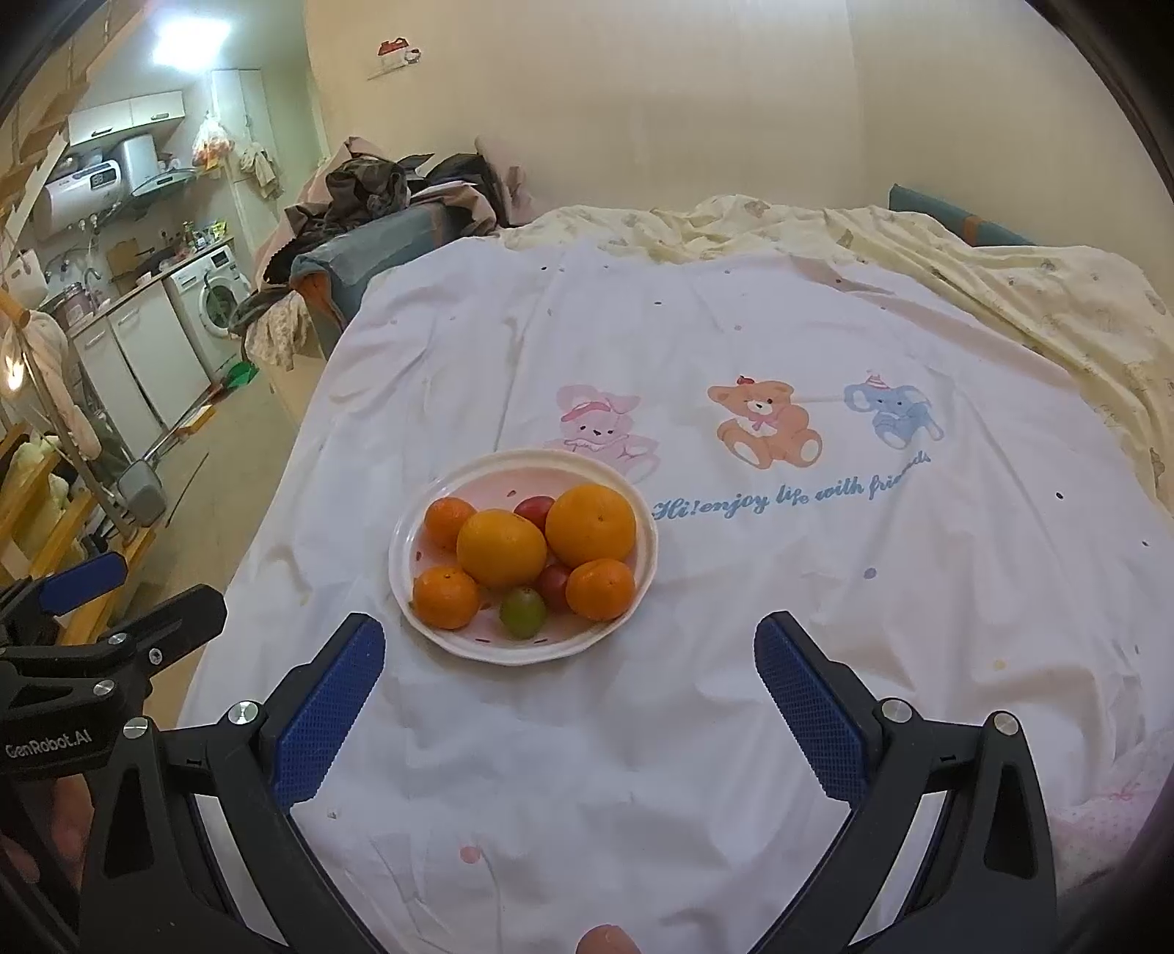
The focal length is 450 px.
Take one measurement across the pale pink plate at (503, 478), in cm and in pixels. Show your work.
Real span: about 19.6 cm
Edge pixels: (389, 580), (656, 532)
Span in the image = sqrt((656 - 389)^2 + (580 - 532)^2) = 271 px
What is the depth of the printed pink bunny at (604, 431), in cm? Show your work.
Real span: about 10.2 cm
Edge pixels: (561, 422), (658, 444)
Span in the image = sqrt((658 - 561)^2 + (444 - 422)^2) = 99 px
Distance = focal length * real span / span in the image = 450 * 10.2 / 99 = 46.4 cm
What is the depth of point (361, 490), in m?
0.393
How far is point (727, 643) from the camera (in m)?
0.258
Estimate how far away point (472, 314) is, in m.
0.662
